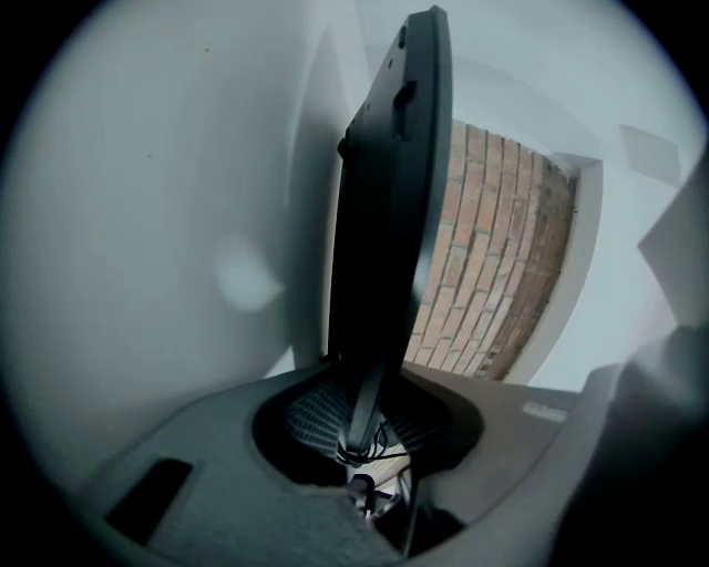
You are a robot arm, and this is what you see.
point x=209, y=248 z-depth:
0.062 meters
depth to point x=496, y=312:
0.497 meters
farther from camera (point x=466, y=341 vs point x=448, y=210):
point x=466, y=341
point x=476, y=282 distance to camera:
0.478 meters
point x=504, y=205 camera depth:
0.387 meters
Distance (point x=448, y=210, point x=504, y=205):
0.195 meters
